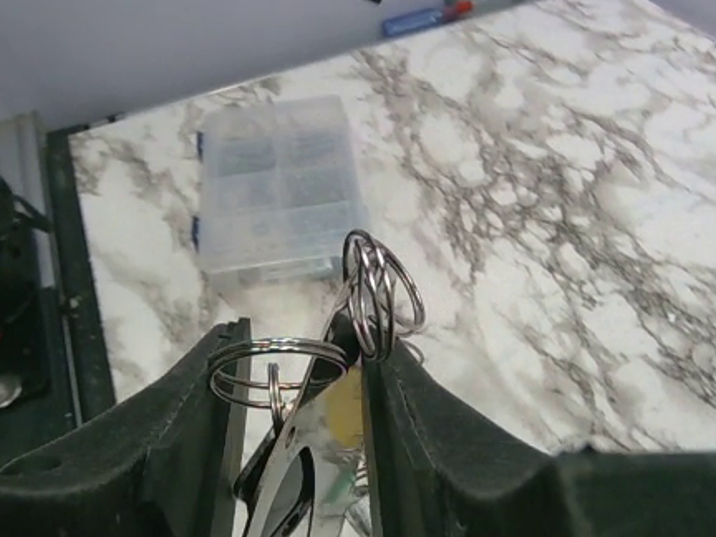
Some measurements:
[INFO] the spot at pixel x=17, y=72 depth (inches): 26.9
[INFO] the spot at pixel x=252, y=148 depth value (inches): 23.2
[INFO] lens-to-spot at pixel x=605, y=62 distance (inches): 28.2
